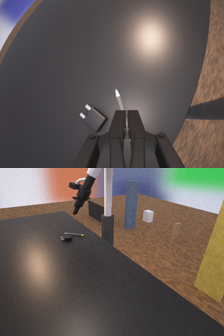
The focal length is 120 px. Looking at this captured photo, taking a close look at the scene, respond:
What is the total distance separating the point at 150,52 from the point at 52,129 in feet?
0.999

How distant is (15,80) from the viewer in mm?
372

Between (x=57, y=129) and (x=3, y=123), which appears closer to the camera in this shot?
(x=57, y=129)

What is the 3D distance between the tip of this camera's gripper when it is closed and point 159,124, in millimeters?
122

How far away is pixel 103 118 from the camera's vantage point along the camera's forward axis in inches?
8.53

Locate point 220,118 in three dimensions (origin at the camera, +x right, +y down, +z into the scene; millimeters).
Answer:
(386, 127, 283)

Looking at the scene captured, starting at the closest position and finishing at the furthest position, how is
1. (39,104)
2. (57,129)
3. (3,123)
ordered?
(57,129) → (39,104) → (3,123)

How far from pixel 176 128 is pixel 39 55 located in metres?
0.450

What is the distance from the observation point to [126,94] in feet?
0.778

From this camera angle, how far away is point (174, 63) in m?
0.225

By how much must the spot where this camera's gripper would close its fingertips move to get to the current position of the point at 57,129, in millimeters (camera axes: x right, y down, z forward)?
(-153, 80, 143)

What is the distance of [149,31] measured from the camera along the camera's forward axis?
0.858 feet

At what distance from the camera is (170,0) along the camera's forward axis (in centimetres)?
27.5

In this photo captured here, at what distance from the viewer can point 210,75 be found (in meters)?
0.912

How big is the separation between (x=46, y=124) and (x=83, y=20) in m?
0.327

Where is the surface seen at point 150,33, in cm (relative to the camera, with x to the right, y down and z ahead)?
(9.2, -12.3, 25.9)

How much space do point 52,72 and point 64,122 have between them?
14.6 cm

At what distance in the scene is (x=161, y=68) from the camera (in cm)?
23.0

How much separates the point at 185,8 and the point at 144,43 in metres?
0.195

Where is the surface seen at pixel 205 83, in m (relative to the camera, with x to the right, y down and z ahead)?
(0.925, -0.007, 0.913)

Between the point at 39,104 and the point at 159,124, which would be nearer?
the point at 159,124

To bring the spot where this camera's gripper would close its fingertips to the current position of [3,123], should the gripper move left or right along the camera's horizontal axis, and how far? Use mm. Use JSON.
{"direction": "left", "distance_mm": 503}

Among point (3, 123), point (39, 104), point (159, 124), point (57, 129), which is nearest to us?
point (159, 124)

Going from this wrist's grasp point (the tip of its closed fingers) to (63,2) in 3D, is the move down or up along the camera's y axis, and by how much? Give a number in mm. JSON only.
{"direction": "up", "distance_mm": 401}

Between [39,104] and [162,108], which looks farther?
[39,104]

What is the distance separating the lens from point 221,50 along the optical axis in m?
0.919

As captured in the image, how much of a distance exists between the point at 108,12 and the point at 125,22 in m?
0.076
